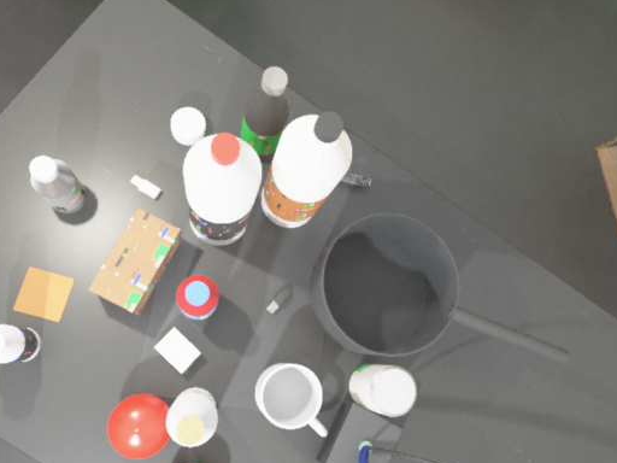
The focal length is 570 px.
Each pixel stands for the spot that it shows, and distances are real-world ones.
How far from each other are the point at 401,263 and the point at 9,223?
1.925 ft

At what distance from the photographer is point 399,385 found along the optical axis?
754 mm

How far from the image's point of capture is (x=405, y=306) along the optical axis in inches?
35.36

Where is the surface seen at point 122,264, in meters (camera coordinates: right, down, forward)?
(-0.251, 0.045, 0.777)

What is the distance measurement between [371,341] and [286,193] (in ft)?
0.950

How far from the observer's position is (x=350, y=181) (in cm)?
91.5

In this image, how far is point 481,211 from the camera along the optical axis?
1.938m

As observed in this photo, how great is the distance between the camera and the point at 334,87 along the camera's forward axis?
6.357ft

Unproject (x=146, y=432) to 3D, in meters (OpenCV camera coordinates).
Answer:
(-0.208, 0.258, 0.733)

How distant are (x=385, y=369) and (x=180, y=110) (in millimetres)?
488

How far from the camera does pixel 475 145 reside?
1.986 metres

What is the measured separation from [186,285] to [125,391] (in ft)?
0.620

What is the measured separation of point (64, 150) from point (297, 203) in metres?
0.374

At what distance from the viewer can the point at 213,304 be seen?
2.519 ft

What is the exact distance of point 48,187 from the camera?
2.436 ft

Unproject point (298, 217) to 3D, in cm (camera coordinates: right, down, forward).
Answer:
(-1.4, -2.0, 83.1)

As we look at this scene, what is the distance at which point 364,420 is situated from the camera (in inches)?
31.20

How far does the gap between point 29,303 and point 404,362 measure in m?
0.556
